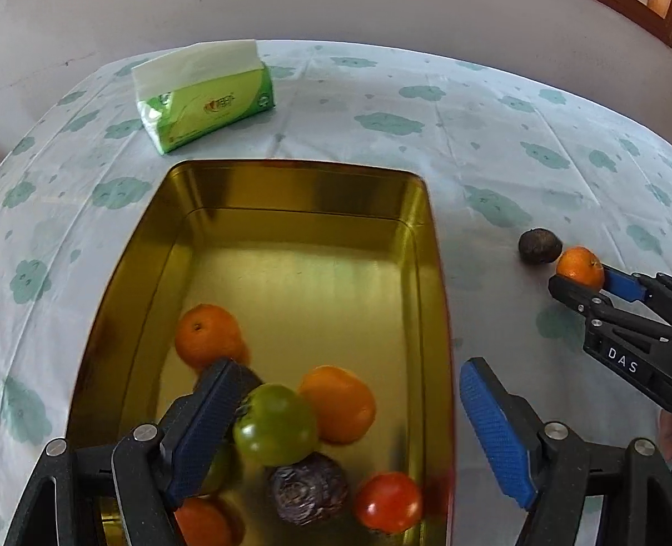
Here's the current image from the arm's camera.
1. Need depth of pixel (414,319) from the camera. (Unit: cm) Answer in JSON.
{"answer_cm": 20.9}
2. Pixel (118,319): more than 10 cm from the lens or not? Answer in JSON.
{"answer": true}
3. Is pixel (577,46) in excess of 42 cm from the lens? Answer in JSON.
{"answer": true}
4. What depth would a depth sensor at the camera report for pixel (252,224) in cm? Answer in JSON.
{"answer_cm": 24.6}
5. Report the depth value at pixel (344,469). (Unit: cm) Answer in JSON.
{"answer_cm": 15.8}
